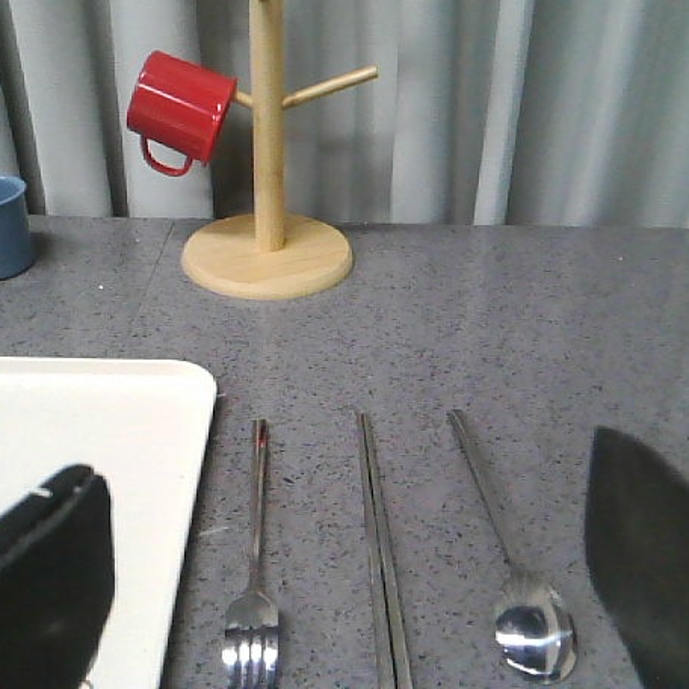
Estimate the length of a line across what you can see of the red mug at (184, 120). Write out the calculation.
Actual size ~ 7.1 cm
Edge pixels: (129, 100), (217, 133)
Apparent size = sqrt((217 - 129)**2 + (133 - 100)**2) = 94 px
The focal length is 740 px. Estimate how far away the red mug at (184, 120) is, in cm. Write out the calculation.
Depth = focal length * actual size / apparent size = 740 * 7.1 / 94 = 55.9 cm
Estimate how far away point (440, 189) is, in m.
0.73
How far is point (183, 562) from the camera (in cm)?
37.3
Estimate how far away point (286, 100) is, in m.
0.59
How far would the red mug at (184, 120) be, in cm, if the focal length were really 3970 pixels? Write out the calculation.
Depth = focal length * actual size / apparent size = 3970 * 7.1 / 94 = 299.9 cm
